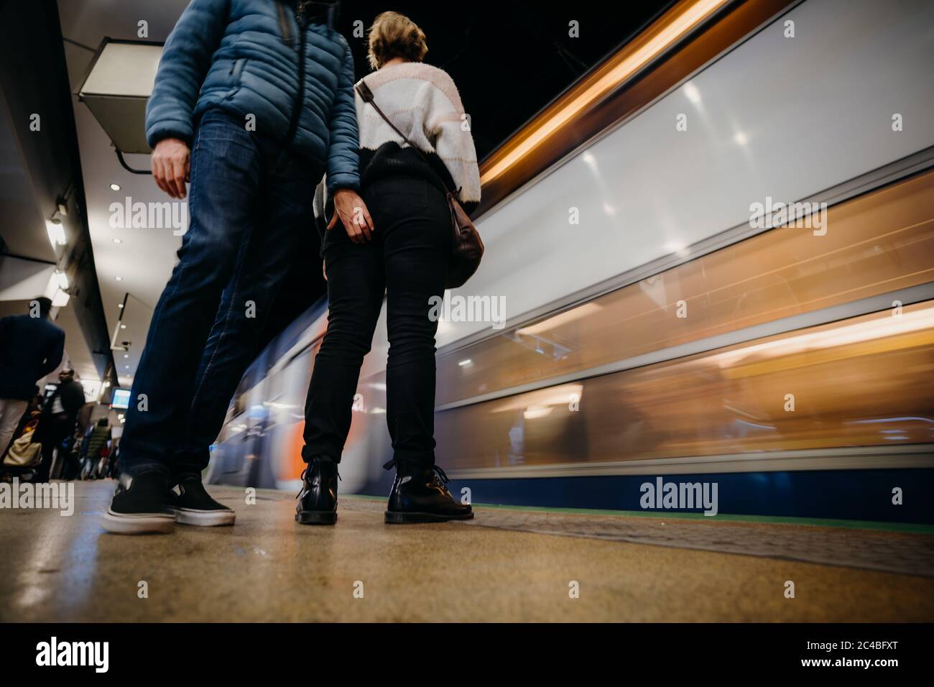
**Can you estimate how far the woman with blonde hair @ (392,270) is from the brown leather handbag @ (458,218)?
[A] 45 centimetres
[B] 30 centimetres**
B

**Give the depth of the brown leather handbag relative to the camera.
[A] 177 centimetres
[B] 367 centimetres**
A

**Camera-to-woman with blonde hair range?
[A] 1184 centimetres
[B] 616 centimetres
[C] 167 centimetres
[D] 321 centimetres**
C

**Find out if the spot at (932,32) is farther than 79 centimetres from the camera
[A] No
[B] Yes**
B

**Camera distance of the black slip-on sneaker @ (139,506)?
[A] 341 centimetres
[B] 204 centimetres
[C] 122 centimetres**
C

